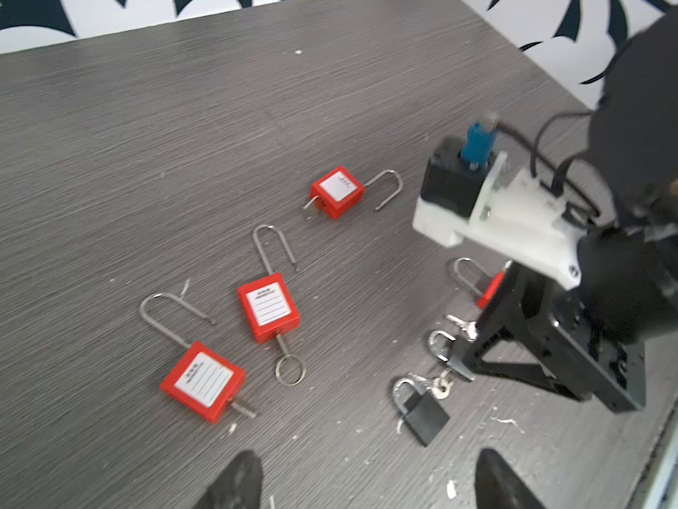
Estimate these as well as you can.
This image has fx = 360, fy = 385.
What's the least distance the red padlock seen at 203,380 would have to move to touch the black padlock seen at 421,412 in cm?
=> 11.3
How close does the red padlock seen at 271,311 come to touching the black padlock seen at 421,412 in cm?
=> 7.7
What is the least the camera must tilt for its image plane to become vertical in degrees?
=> 57
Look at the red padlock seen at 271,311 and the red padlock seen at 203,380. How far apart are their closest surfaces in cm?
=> 2.4
